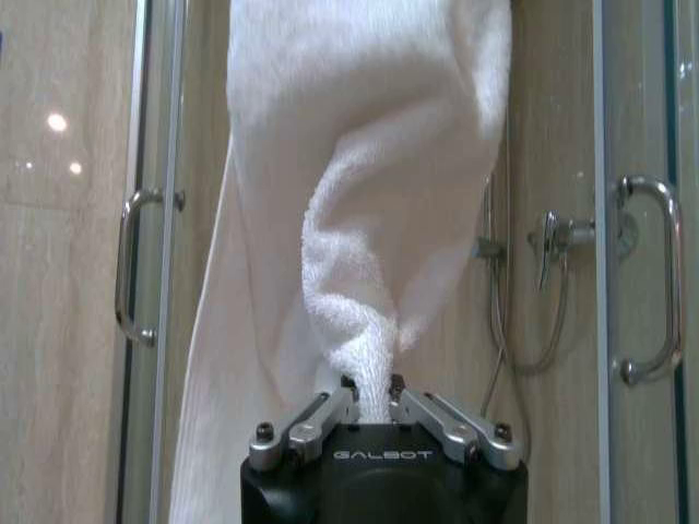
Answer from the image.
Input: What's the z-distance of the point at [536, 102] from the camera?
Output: Maybe 0.873 m.
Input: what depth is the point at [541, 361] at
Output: 0.822 m.
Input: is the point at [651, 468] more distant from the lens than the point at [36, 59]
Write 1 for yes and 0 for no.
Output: 0
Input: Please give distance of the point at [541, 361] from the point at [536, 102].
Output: The distance is about 0.473 m.
